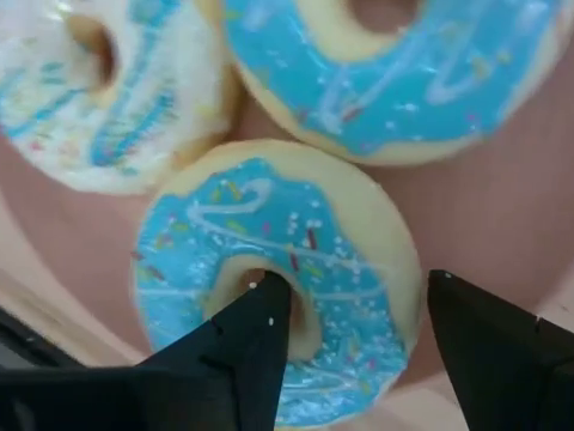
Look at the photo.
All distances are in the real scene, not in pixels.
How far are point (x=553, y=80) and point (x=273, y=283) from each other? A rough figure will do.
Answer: approximately 0.08 meters
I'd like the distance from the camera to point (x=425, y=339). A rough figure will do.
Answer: approximately 0.11 meters
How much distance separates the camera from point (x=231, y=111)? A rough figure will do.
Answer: approximately 0.11 meters
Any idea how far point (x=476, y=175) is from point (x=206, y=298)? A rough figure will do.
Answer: approximately 0.08 meters
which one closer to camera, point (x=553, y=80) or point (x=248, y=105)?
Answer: point (x=553, y=80)
